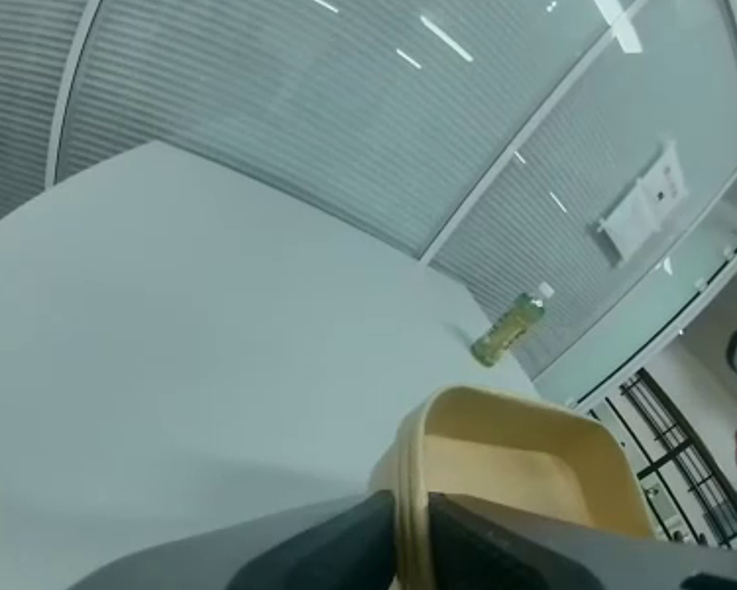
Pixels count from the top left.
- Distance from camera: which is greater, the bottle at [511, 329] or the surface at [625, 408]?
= surface at [625, 408]
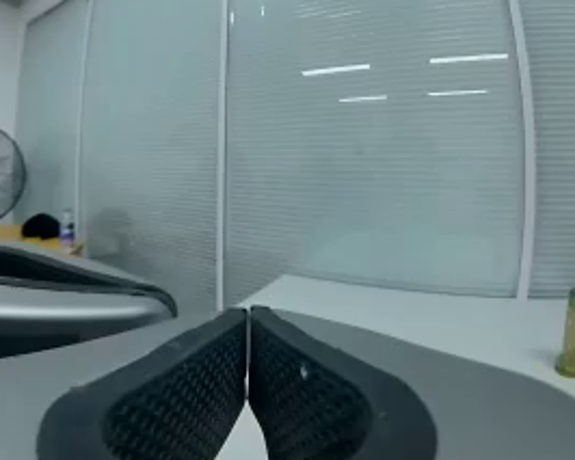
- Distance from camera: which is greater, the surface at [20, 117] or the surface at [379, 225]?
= surface at [20, 117]
